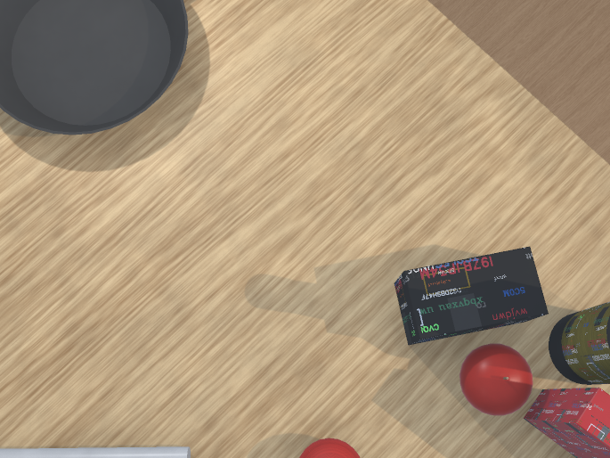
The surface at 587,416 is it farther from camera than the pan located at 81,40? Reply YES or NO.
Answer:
NO
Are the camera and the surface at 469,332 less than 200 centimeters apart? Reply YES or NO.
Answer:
YES
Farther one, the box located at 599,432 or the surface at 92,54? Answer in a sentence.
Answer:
Between the surface at 92,54 and the box located at 599,432, the one that lies farther from the camera is the surface at 92,54.
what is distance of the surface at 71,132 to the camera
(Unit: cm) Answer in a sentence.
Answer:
The estimated depth of the surface at 71,132 from the camera is 76.7 centimeters.
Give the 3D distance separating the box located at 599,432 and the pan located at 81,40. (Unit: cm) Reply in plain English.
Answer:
Straight-line distance, the box located at 599,432 to the pan located at 81,40: 68.3 centimeters.
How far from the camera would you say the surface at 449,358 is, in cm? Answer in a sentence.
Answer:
The distance between the camera and the surface at 449,358 comes out to 75.7 centimeters.
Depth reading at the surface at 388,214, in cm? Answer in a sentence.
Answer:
The estimated depth of the surface at 388,214 from the camera is 79.3 centimeters.
